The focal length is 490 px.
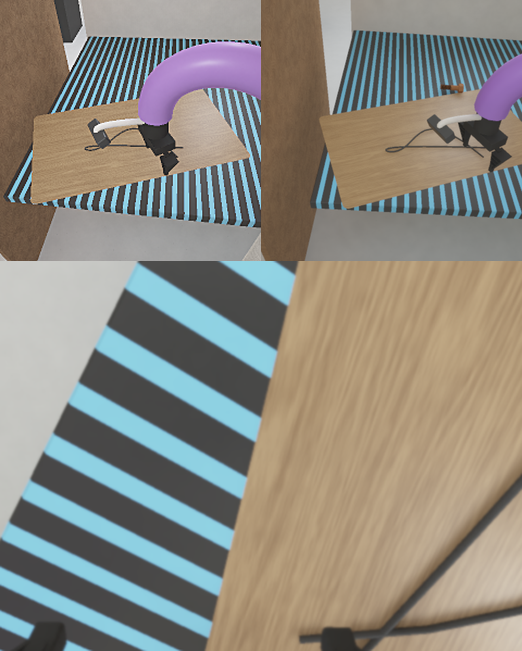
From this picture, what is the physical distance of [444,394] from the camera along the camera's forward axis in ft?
0.829

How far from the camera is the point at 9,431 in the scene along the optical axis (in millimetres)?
1066

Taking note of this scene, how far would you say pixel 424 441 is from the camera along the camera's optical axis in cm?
26.3

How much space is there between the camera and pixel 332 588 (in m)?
0.300

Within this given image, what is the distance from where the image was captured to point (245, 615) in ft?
1.007

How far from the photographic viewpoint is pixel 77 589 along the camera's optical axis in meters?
0.294

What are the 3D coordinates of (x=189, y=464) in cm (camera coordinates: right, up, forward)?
(-3.8, -0.4, 26.2)

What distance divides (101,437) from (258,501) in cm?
9.1

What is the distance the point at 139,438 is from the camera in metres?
0.255

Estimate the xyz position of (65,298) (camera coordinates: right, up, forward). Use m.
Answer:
(-0.387, 0.314, 0.957)

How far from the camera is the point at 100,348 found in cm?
23.5

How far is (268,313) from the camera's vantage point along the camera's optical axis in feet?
0.762

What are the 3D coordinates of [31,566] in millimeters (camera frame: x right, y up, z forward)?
(-138, -66, 286)
